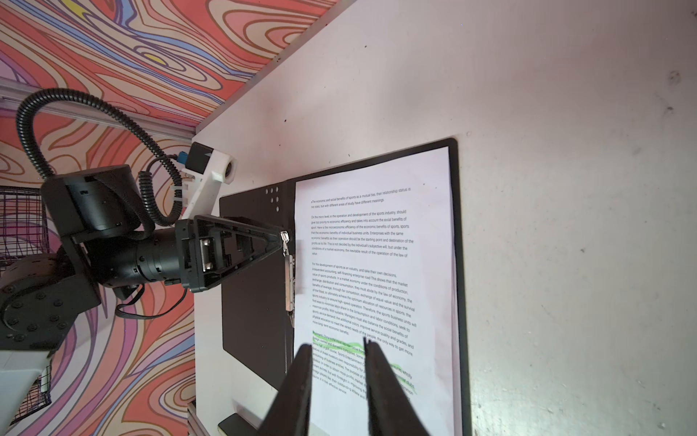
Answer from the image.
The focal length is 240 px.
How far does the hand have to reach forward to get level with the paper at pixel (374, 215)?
About 17.6 centimetres, forward only.
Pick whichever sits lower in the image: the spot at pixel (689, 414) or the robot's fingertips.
The spot at pixel (689, 414) is lower in the image.
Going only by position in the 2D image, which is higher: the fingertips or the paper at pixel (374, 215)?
In the 2D image, the paper at pixel (374, 215) appears higher than the fingertips.
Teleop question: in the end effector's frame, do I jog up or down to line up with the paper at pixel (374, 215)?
It's down in the gripper's frame.
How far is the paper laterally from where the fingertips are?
Close to 4.5 centimetres to the right.
